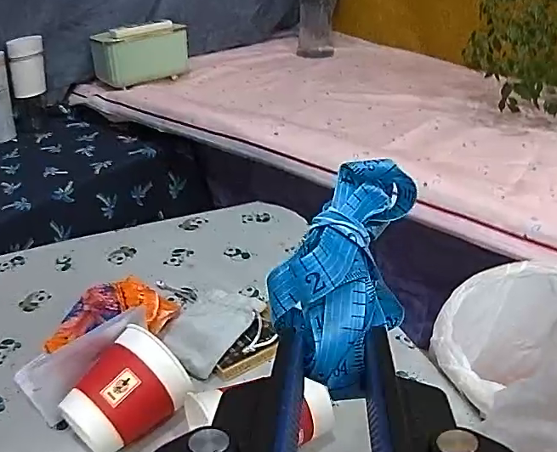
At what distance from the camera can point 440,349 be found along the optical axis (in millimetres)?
411

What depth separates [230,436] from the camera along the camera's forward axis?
0.265ft

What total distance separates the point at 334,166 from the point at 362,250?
1.823ft

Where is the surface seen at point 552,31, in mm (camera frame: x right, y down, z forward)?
(438, -316, 721)

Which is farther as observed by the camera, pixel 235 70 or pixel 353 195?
pixel 235 70

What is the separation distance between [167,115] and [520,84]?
60.6 centimetres

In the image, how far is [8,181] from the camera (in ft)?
2.733

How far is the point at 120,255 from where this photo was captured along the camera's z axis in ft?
1.888

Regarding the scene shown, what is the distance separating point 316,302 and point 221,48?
1324 mm

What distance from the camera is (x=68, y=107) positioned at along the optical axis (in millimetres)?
1113

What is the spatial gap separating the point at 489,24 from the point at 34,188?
2.686ft

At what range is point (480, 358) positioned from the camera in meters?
0.541

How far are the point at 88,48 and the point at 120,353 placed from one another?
94.1 cm

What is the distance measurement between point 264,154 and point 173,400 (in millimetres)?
458

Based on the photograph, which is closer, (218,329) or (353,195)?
(353,195)

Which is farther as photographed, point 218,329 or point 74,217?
point 74,217

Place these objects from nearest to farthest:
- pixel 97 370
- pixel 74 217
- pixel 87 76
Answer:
pixel 97 370, pixel 74 217, pixel 87 76

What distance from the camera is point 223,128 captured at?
2.656 feet

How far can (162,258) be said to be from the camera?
56.8 centimetres

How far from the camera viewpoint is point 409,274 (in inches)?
33.77

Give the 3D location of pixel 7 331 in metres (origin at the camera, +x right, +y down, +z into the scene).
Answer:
(-0.270, 0.105, 0.462)

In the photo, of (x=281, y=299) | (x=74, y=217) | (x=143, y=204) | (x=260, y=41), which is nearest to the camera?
(x=281, y=299)

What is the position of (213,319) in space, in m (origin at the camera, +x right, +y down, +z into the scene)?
(-0.058, 0.081, 0.453)
